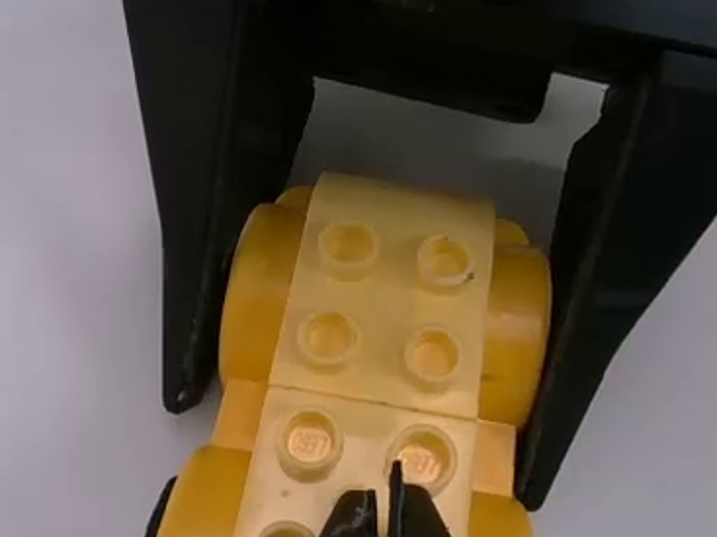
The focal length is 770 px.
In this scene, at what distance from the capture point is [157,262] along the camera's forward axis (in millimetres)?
166

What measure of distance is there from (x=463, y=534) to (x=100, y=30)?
0.154 meters

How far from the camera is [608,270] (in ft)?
0.392

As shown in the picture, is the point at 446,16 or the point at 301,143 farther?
the point at 301,143

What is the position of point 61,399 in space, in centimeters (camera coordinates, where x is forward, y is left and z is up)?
(15.1, 5.8, -2.6)

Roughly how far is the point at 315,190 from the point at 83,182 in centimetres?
6.9

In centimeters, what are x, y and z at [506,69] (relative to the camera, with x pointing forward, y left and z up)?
(15.4, -3.0, 4.1)

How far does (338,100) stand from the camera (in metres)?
0.189

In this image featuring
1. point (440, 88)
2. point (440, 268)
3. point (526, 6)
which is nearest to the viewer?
point (526, 6)

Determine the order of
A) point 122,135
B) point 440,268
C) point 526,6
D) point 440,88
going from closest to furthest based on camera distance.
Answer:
point 526,6 < point 440,268 < point 440,88 < point 122,135

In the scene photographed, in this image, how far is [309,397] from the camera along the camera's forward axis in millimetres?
116

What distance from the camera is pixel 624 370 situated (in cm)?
16.0

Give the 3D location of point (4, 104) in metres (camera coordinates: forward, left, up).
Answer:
(0.183, 0.085, 0.040)

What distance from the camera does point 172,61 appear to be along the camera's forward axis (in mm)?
119

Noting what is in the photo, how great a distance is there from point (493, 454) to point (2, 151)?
130 mm

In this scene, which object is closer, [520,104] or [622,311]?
[622,311]

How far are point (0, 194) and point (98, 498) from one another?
0.241 feet

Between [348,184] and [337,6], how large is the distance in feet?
0.114

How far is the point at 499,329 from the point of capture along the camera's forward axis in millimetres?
127

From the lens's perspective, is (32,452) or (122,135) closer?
(32,452)

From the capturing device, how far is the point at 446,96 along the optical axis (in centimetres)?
16.3

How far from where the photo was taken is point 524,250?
5.35 inches

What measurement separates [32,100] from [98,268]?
0.051 metres
